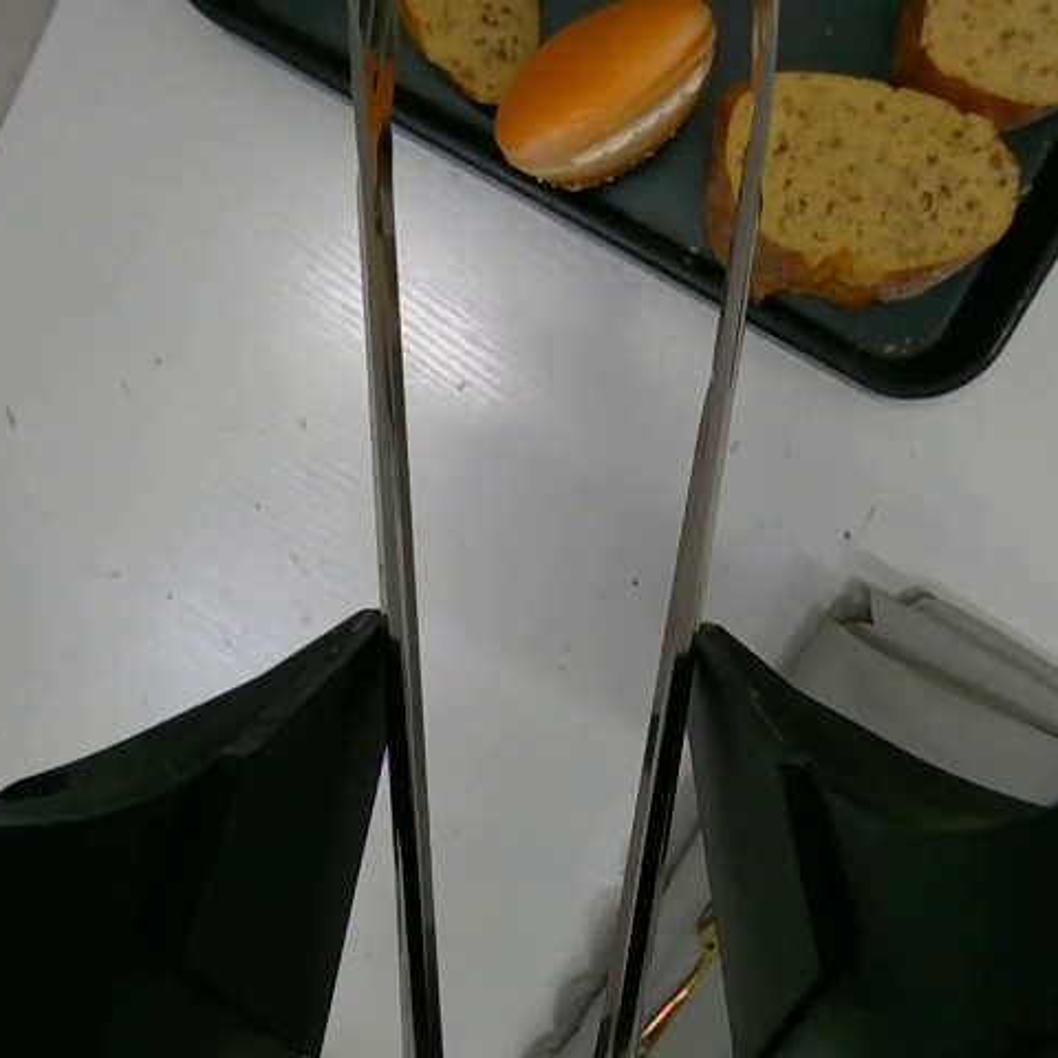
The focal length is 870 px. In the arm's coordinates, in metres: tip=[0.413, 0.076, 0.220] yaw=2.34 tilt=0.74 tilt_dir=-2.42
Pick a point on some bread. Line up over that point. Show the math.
Bread: pixel (1008, 60)
Spot straight below the gripper: (536, 503)
Offset right in the image ≈ 0.168 m
Offset up in the image ≈ 0.162 m
Image right, in the arm's axes = (cos(yaw), sin(yaw)) = (cos(2.34), sin(2.34)) = (-0.696, 0.718)
Image up, in the arm's axes = (-sin(yaw), cos(yaw)) = (-0.718, -0.696)
Move = offset right * image right + offset up * image up = 0.168 * (-0.696, 0.718) + 0.162 * (-0.718, -0.696) = (-0.233, 0.008) m
New position = tip + move = (0.413, 0.076) + (-0.233, 0.008) = (0.180, 0.084) m
Distance to move = sqrt((-0.233)^2 + 0.008^2) = 0.233 m
Already lined up (within 0.02 m)? 0.233 >= 0.02, so no
